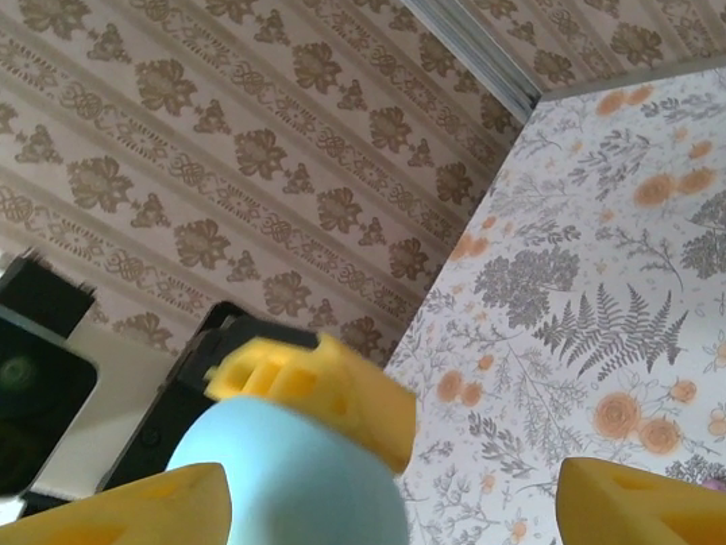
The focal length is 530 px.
(1) Camera distance of the case @ (305, 521) in centimeters? Answer in JSON.
Solution: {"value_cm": 9.2}
(2) Camera distance of the spot at pixel (313, 499) in centimeters? Answer in JSON.
Solution: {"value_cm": 9.4}
(3) Camera distance of the spot at pixel (682, 439) in centimeters? Answer in JSON.
Solution: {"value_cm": 37.8}
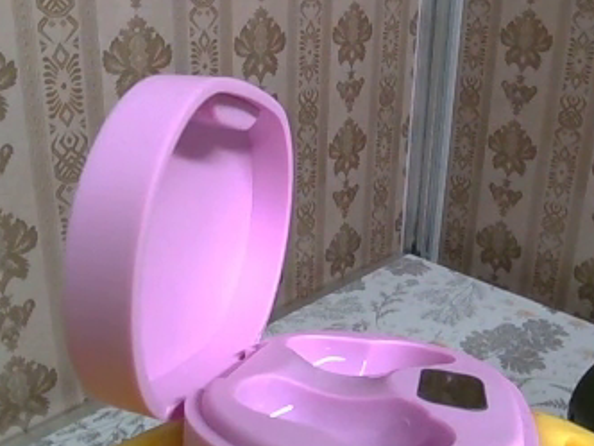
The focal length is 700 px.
(4) Camera distance of the spot at pixel (435, 437) in centimeters? Answer in JSON.
Solution: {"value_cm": 7.3}
(5) Camera distance of the lid @ (176, 240) in centimeters? Answer in JSON.
Solution: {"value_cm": 9.4}
(6) Camera distance of the spot at pixel (47, 428) in centimeters? Answer in JSON.
Solution: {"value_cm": 62.1}
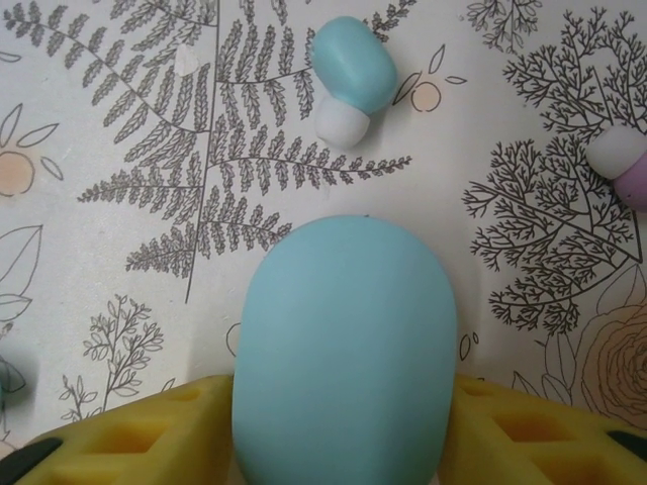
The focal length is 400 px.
(7) Camera distance of the blue earbud @ (354, 70) in centimeters? Answer in JSON.
Solution: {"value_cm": 8.4}
(8) Camera distance of the purple earbud @ (628, 171) in centimeters? Answer in JSON.
Solution: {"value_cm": 8.9}
(9) Camera distance of the spot at pixel (119, 118) in centimeters? Answer in JSON.
Solution: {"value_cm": 9.2}
